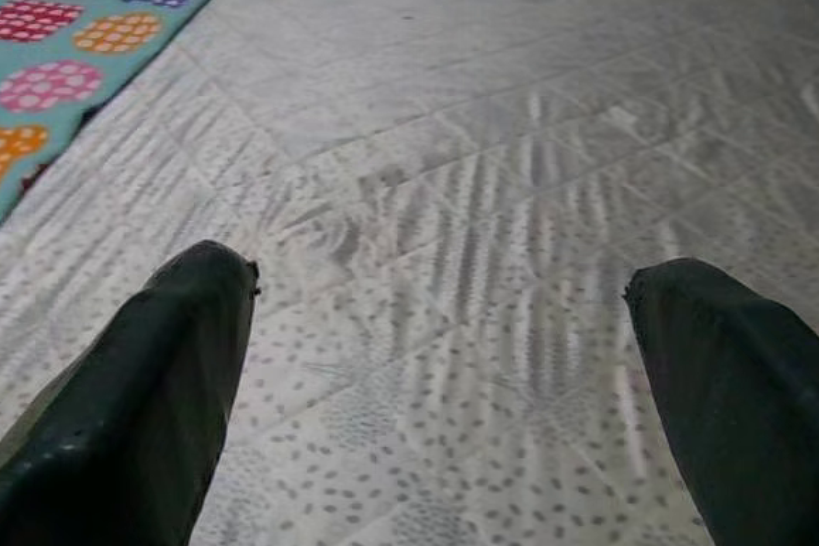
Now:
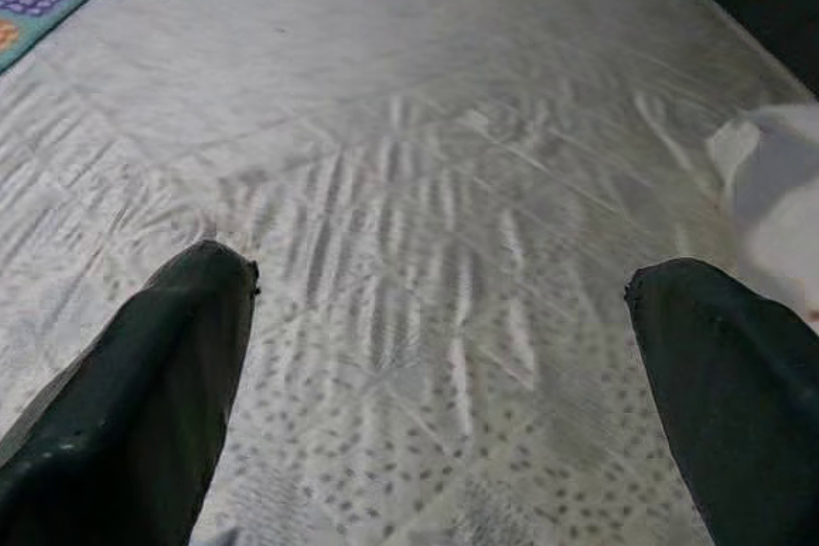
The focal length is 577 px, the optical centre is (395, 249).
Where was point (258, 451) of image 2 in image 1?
[417, 478]
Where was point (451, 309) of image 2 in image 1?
[612, 332]
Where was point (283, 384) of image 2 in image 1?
[439, 405]
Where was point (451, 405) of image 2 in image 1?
[621, 442]
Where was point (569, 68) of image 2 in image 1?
[722, 59]
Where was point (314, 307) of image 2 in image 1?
[466, 322]
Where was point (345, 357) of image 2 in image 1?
[502, 379]
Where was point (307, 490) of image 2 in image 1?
[472, 525]
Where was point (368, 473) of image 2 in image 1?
[535, 512]
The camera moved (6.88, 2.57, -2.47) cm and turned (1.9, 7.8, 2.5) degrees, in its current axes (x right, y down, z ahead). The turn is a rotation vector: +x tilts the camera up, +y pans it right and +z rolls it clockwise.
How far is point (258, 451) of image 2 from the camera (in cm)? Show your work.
Match in image 1: (417, 478)
Lens distortion: small
Without the rotation = (417, 478) rotated by (-1.9, -7.8, -2.5) degrees = (349, 502)
Disparity in x = 349 − 258 = 91 px
Pixels from centre = 349 − 395 = -46 px
Depth = (focal length × move right − pixels from centre × move ahead) ÷ disparity = (577 × 6.88 − (-46) × (-2.47)) ÷ 91 = (3969.76 − 113.62) ÷ 91 = 3856.14 ÷ 91 = 42.4 cm
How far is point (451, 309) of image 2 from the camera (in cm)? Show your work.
Match in image 1: (612, 332)
Lens distortion: small
Without the rotation = (612, 332) rotated by (-1.9, -7.8, -2.5) degrees = (531, 340)
Disparity in x = 531 − 451 = 80 px
Pixels from centre = 531 − 395 = 136 px
Depth = (focal length × move right − pixels from centre × move ahead) ÷ disparity = (577 × 6.88 − 136 × (-2.47)) ÷ 80 = (3969.76 − (-335.92)) ÷ 80 = 4305.68 ÷ 80 = 53.8 cm
